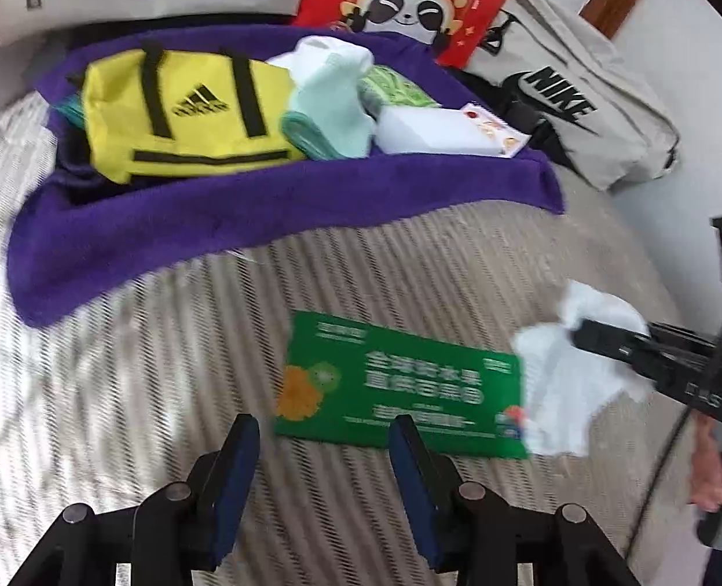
The green packet at x=402, y=389 appears at a camera distance of 14.8 centimetres.
From where the picture was taken, pixel x=301, y=72 is about 16.3 centimetres away.
Looking at pixel x=62, y=249 and pixel x=565, y=443, the camera sits closer to pixel x=62, y=249.
